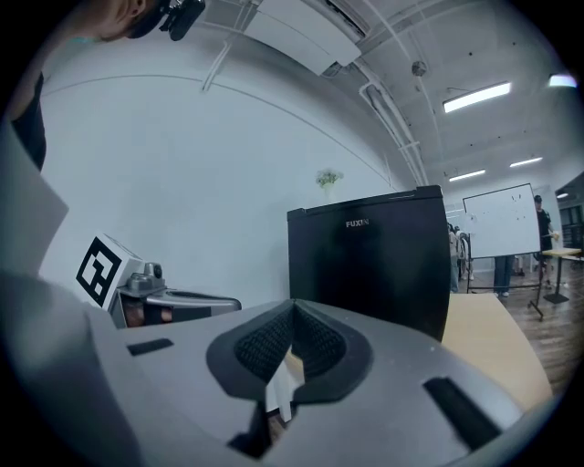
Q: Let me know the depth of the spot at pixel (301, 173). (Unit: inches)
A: ~34.1 in
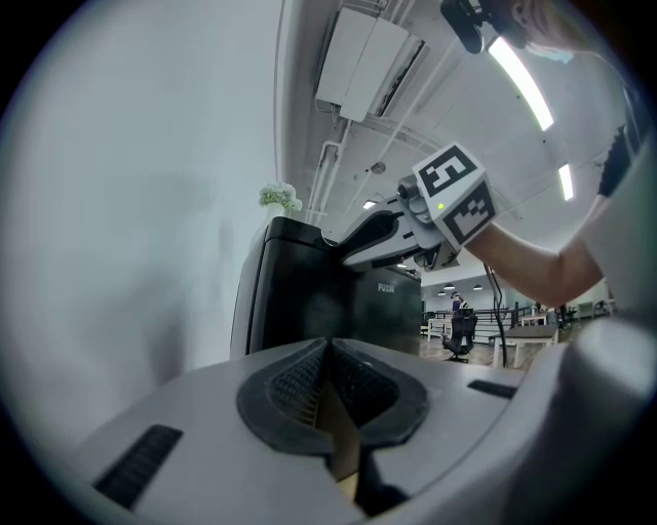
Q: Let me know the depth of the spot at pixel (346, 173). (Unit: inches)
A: ~114.8 in
